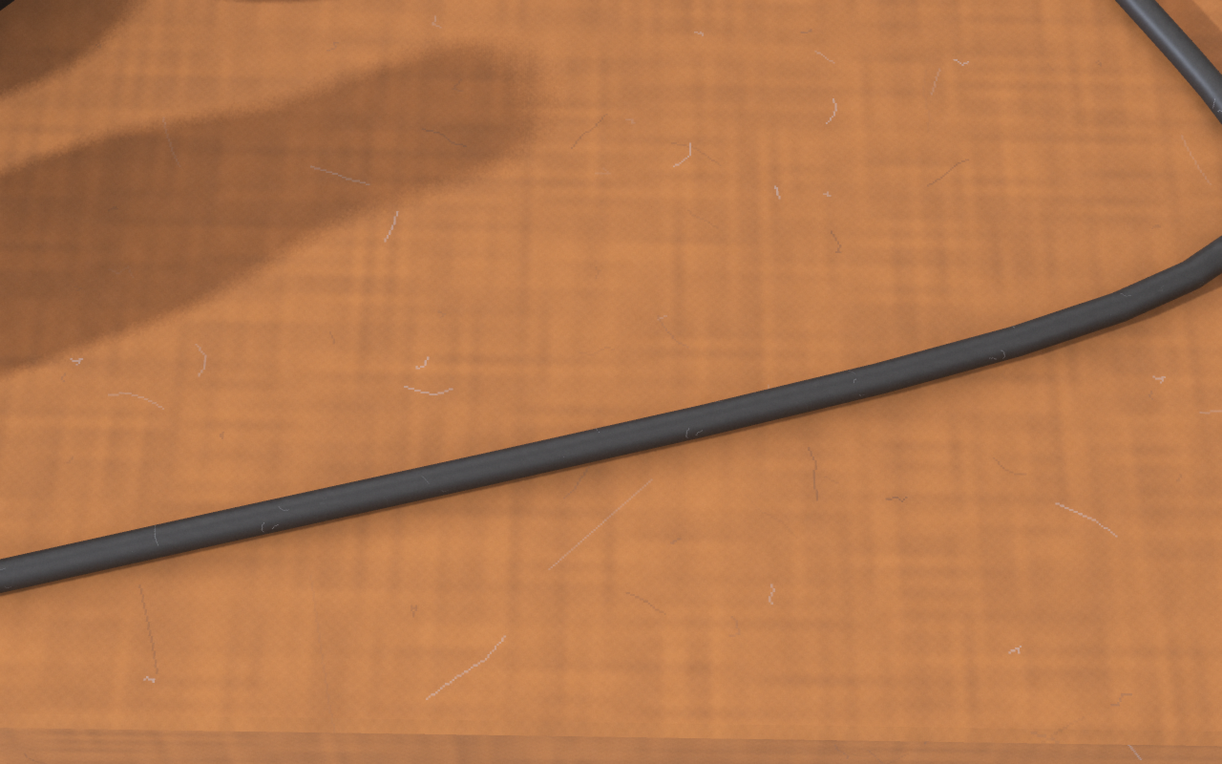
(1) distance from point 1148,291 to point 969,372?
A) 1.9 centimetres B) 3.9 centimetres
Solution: B
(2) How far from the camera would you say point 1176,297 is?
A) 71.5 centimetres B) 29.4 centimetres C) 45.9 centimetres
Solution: C
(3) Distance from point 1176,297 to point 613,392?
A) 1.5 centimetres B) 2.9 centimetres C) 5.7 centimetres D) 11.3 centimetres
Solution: D
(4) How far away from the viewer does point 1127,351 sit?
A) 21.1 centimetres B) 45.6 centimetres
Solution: B
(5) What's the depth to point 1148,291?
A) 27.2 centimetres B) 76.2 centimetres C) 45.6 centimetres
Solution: C
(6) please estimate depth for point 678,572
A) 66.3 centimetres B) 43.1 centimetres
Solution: B
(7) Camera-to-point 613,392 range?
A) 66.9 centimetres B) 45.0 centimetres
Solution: B
